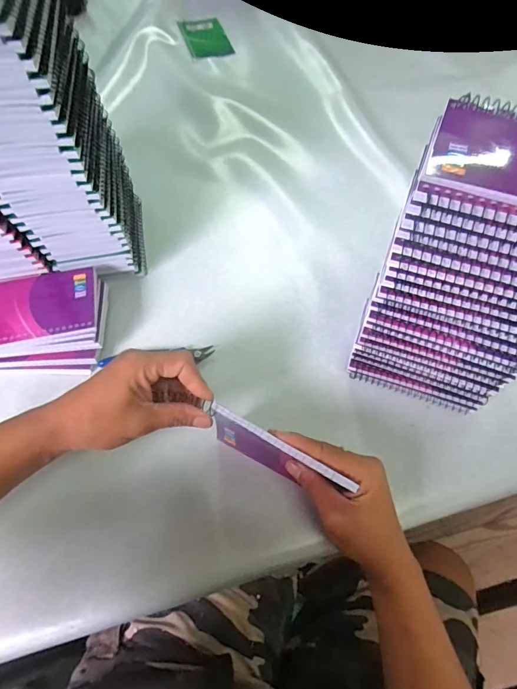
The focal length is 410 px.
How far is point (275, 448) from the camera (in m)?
0.348
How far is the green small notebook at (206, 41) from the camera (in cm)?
74.0
